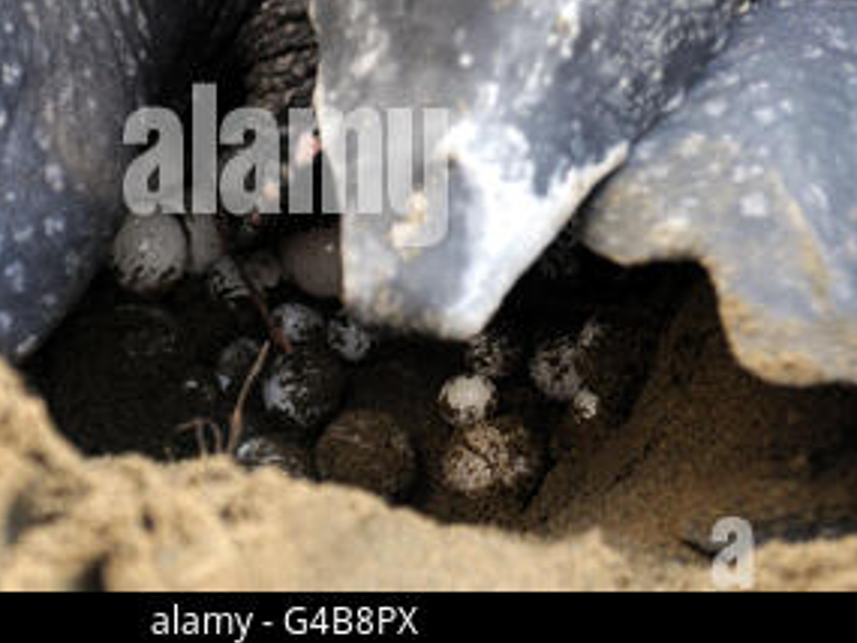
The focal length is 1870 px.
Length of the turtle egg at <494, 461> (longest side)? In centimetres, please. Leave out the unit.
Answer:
5.2
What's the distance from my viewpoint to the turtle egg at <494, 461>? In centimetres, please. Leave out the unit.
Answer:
93.2
